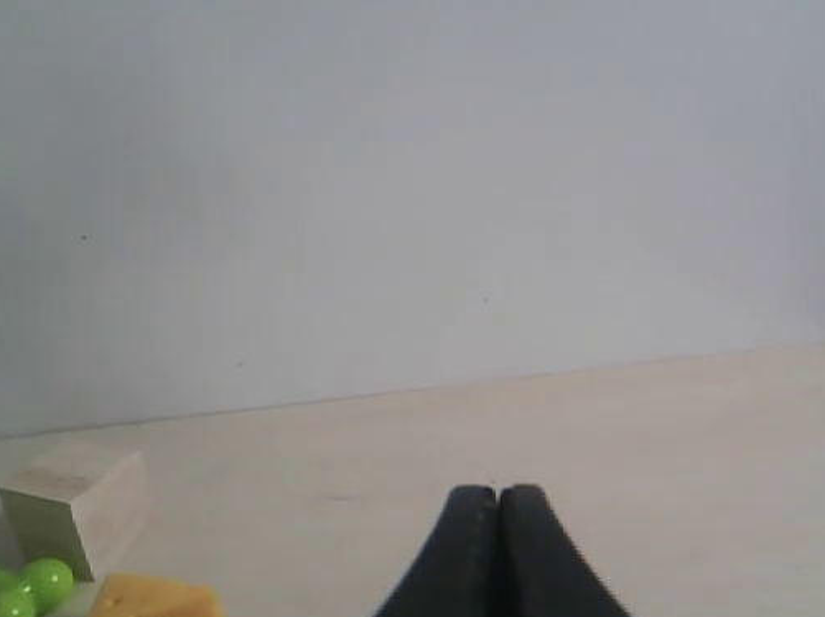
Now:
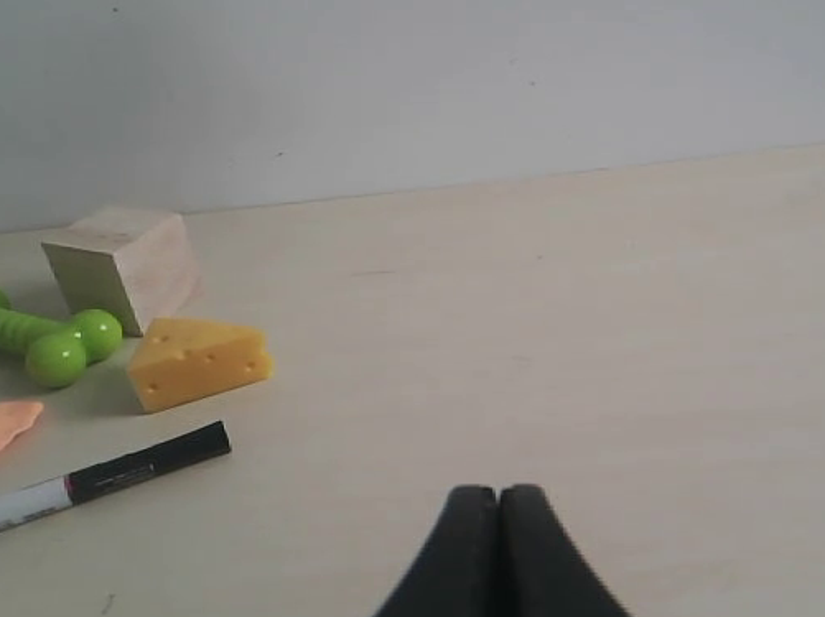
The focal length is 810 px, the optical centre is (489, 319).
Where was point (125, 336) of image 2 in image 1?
[76, 581]
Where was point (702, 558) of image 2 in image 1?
out of view
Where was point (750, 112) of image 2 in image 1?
[689, 325]
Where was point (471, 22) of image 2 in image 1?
[429, 249]
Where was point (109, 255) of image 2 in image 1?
[66, 505]
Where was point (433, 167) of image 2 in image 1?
[391, 374]
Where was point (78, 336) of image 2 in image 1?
[28, 590]
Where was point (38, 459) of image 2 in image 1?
out of view
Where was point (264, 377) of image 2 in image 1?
out of view
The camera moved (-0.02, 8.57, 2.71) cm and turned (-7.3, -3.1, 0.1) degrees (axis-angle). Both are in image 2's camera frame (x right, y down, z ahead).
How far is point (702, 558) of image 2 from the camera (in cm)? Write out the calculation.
Same point in image 1: out of view, so can't triangulate
Depth ≈ 33.3 cm
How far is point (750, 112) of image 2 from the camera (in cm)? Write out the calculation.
Same point in image 1: (689, 325)
Lens distortion: small
Without the rotation = (689, 325) rotated by (7.3, 3.1, -0.1) degrees = (738, 220)
Parallax in y = 220 − 112 = 108 px
Pixels from centre = 220 − 319 = -99 px
Depth = (focal length × move down − pixels from centre × move ahead) / parallax = (810 × 8.57 − (-99) × 2.71) / 108 = (6941.7 − (-268.29)) / 108 = 7209.99 / 108 = 66.8 cm
